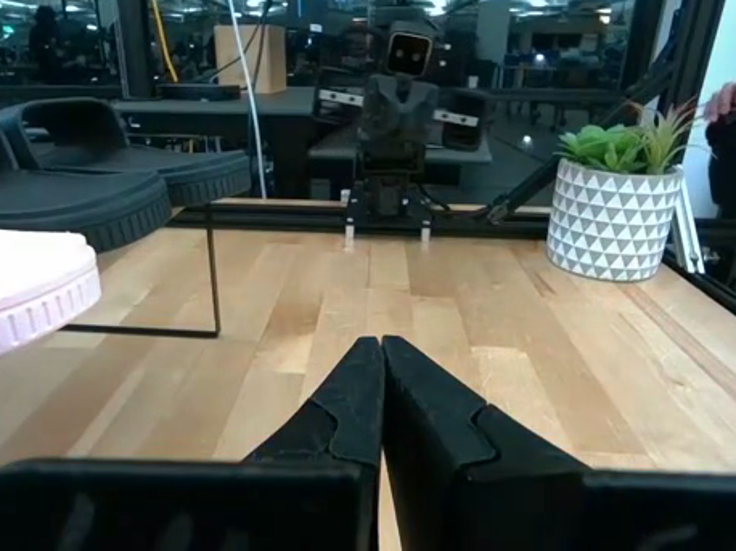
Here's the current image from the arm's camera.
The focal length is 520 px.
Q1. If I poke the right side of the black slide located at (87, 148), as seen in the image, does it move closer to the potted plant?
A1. No.

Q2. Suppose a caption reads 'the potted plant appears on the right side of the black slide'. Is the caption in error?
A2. No.

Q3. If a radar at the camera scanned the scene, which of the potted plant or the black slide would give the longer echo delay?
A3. The potted plant.

